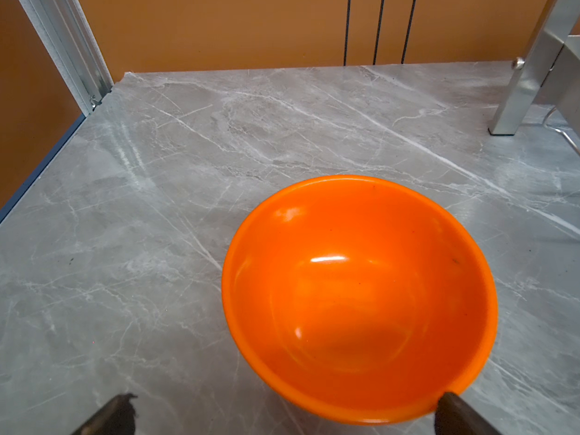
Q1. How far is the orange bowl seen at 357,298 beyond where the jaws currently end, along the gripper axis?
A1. about 6.8 cm

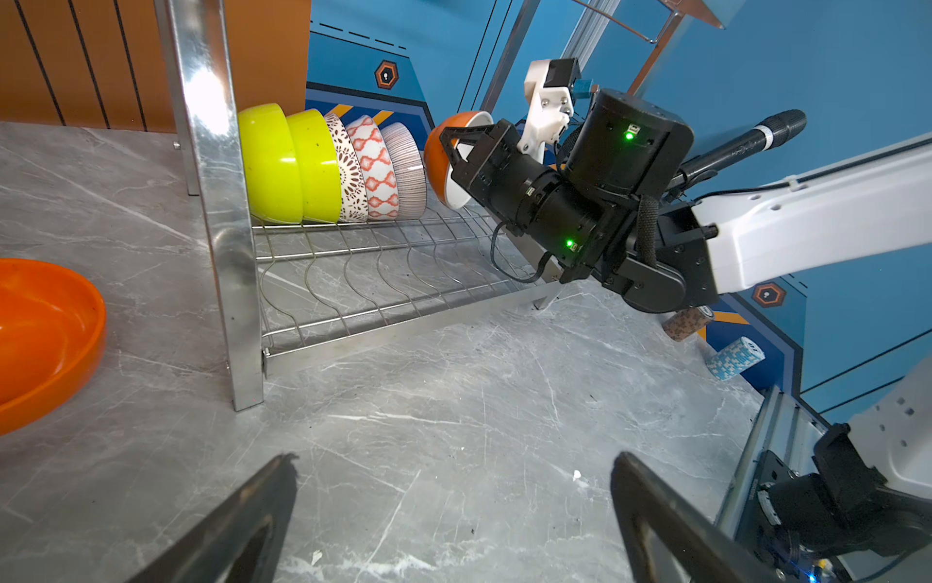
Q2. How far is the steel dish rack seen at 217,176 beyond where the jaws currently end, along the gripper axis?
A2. about 10.1 cm

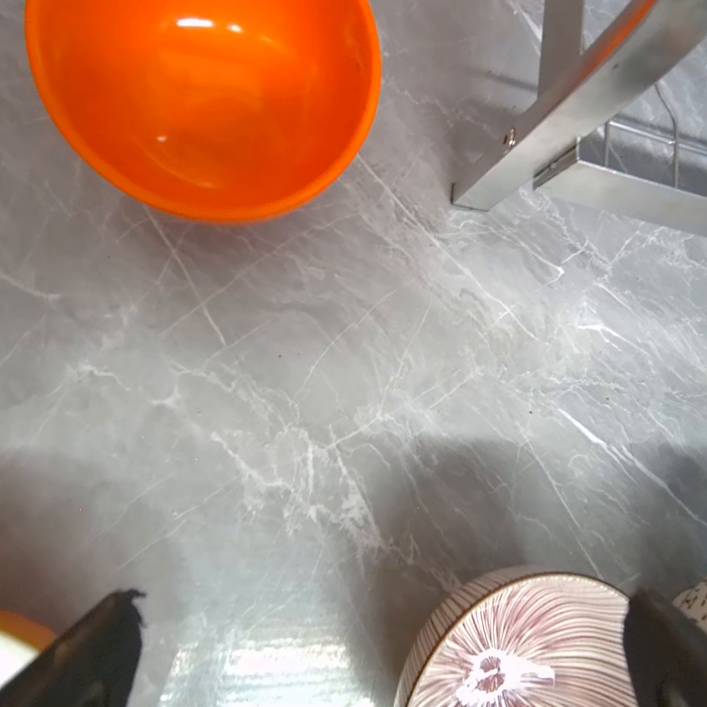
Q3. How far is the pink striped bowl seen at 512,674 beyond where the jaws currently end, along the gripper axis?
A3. about 6.8 cm

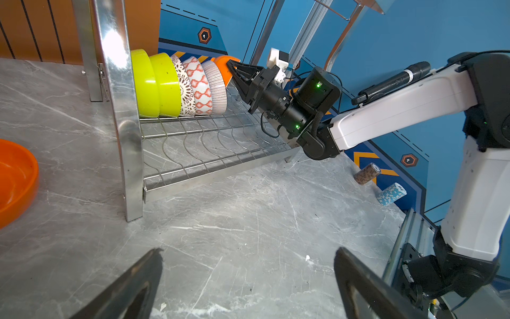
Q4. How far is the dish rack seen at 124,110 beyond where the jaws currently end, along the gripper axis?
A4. about 10.0 cm

